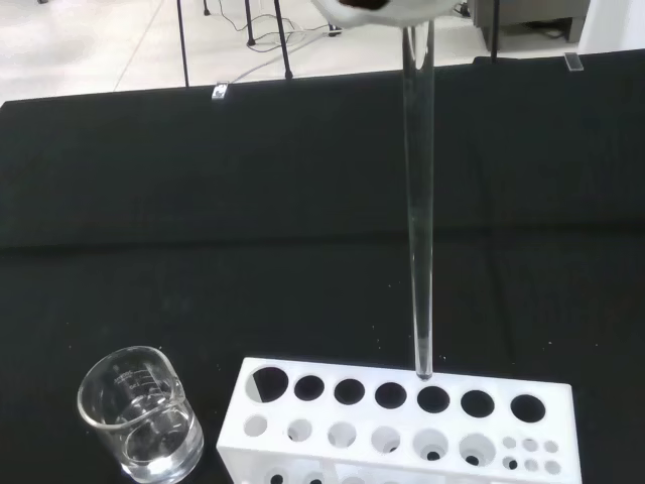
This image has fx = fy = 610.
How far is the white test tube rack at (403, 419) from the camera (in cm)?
40.8
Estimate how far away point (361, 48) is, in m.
2.689
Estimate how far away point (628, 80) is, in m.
0.829
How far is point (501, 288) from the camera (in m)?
0.597
